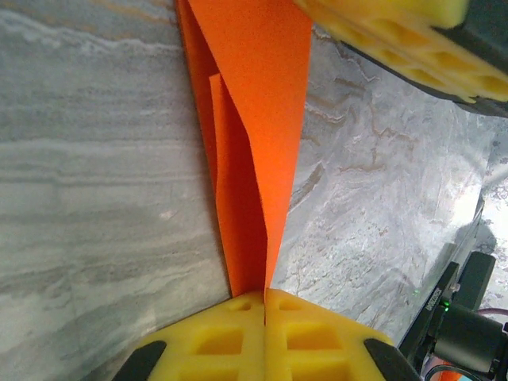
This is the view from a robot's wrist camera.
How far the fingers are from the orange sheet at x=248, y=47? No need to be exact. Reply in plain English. The orange sheet at x=248, y=47 sits 7 centimeters from the gripper's fingertips.
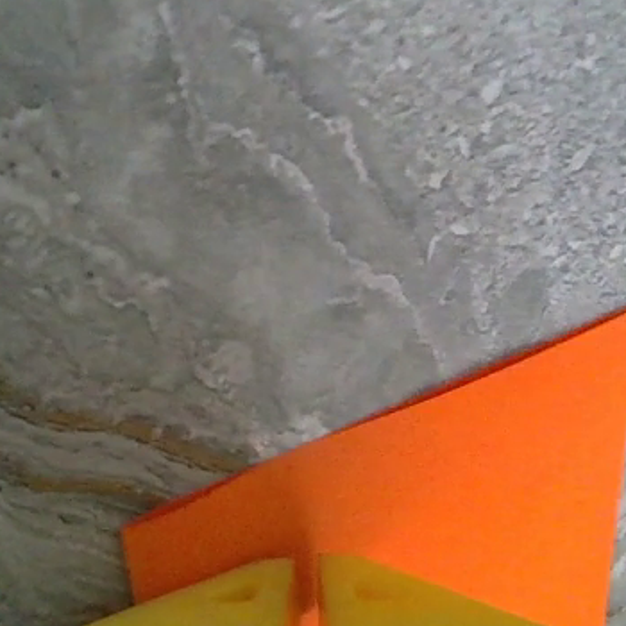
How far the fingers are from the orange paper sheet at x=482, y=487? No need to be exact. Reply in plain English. The orange paper sheet at x=482, y=487 sits 4 centimeters from the gripper's fingertips.
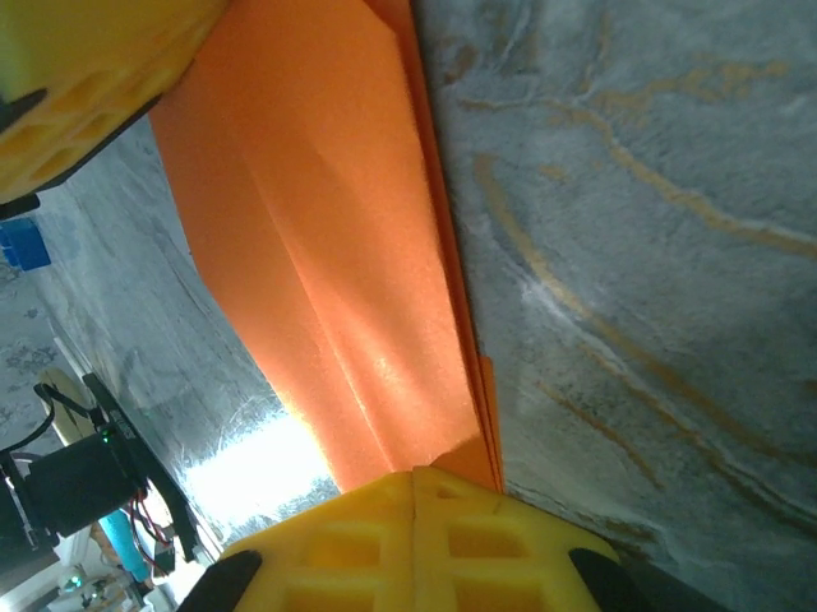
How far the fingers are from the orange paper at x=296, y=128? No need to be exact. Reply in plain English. The orange paper at x=296, y=128 sits 7 centimeters from the gripper's fingertips.
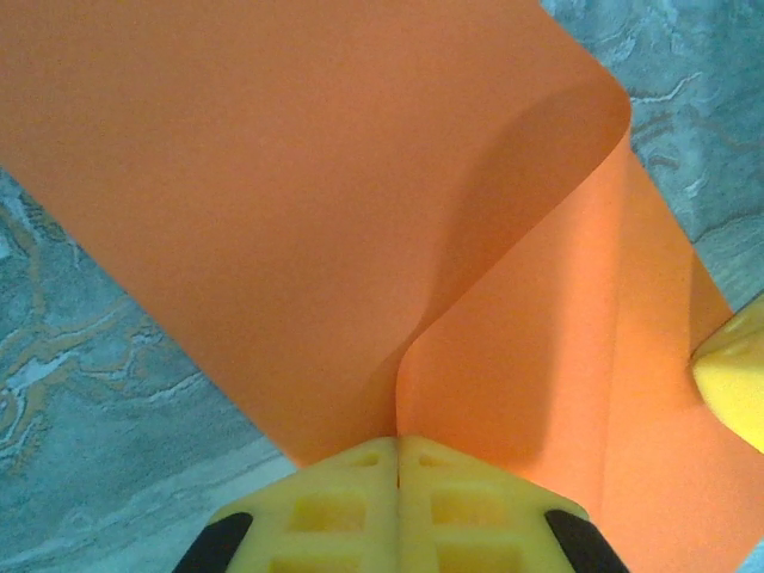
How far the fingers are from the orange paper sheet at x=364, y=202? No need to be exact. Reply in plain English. The orange paper sheet at x=364, y=202 sits 5 centimeters from the gripper's fingertips.
